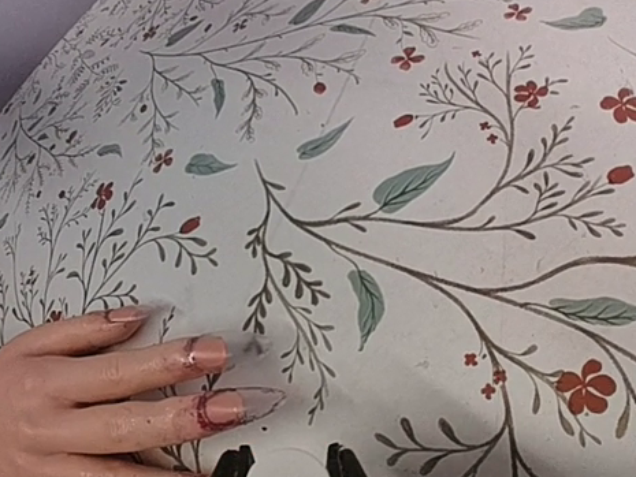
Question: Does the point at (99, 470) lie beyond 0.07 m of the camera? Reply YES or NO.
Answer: YES

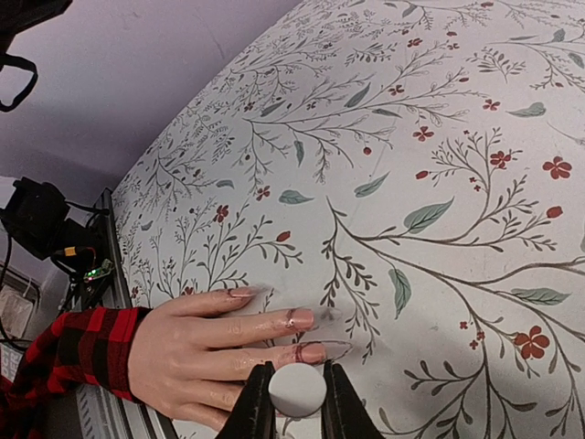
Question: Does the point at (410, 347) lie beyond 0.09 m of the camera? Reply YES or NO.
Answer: YES

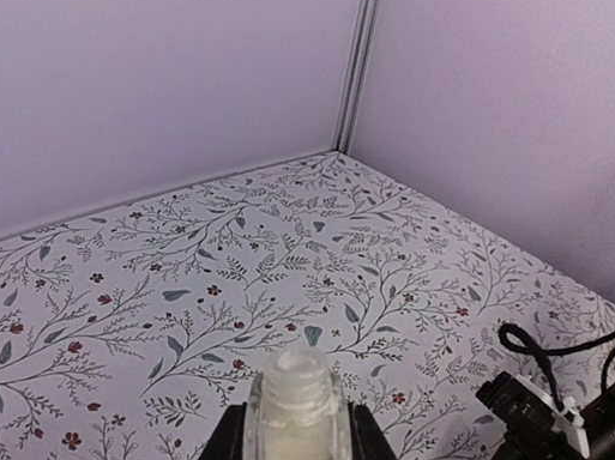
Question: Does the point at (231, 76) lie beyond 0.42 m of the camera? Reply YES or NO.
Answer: YES

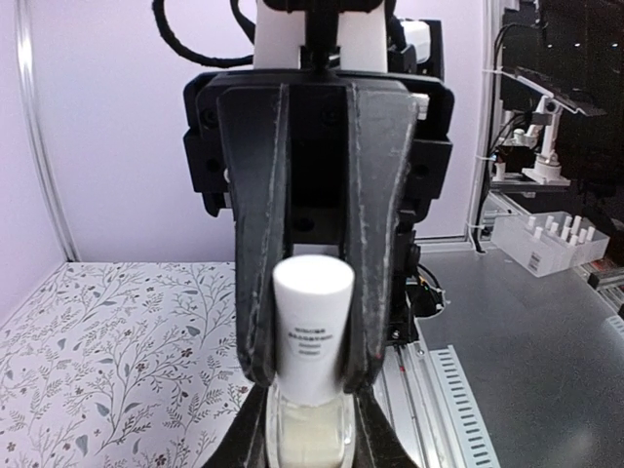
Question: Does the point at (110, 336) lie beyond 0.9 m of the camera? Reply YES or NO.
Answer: NO

